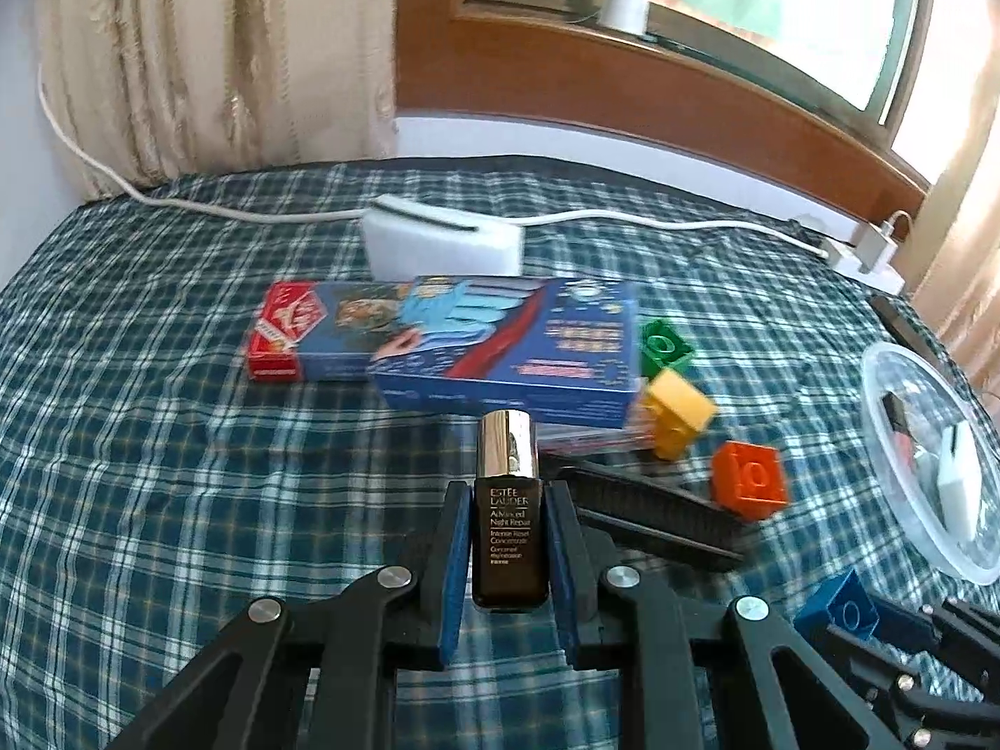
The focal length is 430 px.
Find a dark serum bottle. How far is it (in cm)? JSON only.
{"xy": [511, 552], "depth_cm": 10.5}
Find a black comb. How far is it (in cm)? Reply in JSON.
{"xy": [663, 520], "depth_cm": 15.9}
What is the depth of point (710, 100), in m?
0.367
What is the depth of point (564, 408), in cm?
15.0
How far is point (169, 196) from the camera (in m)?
0.310
